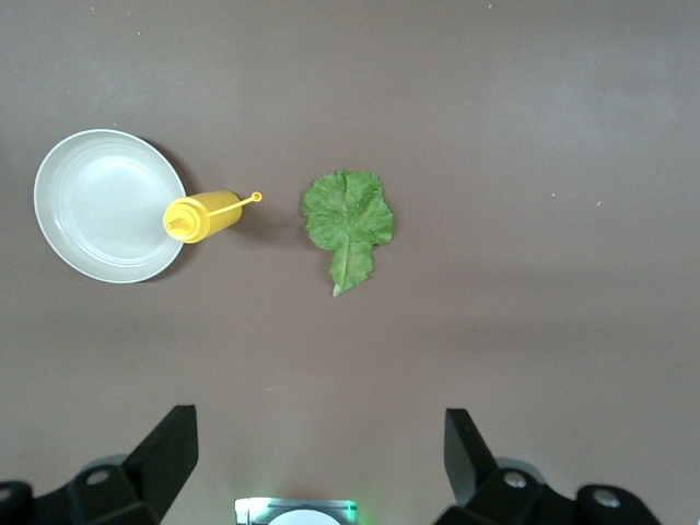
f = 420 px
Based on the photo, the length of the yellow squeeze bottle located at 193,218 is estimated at 0.10 meters.
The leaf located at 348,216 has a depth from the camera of 0.56 meters.
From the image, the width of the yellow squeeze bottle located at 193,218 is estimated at 0.04 meters.
